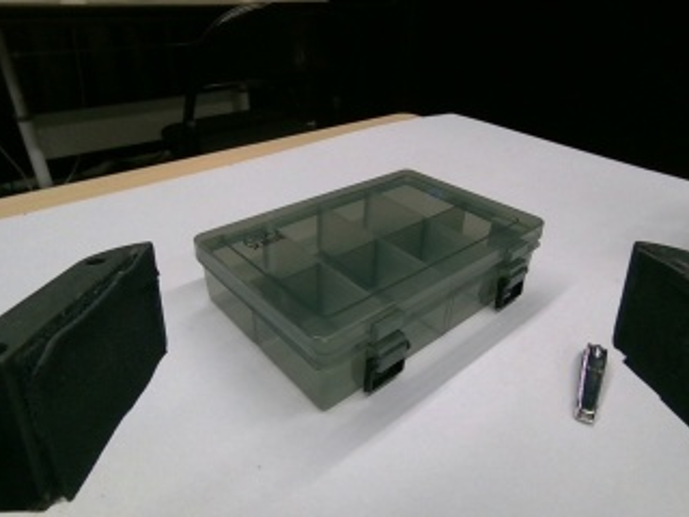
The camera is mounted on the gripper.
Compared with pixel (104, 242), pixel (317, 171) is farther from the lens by 5.5 inches.
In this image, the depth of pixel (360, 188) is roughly 14.7 inches.
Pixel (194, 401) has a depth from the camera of 9.6 inches.
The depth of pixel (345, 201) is 14.5 inches.
